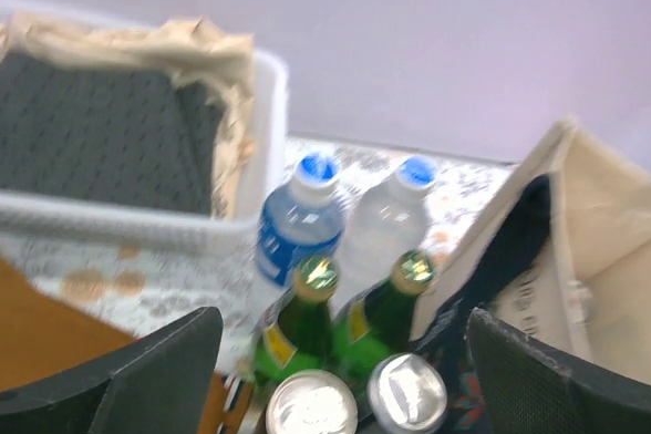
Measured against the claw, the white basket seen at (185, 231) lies left.
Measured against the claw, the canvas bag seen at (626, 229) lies right.
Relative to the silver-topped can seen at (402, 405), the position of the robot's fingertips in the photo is higher.
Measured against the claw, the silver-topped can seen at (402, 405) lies right.
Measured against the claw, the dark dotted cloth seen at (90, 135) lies left.
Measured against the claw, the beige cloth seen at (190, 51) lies left.
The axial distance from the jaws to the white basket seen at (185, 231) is 19 cm.
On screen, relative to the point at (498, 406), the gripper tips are higher.
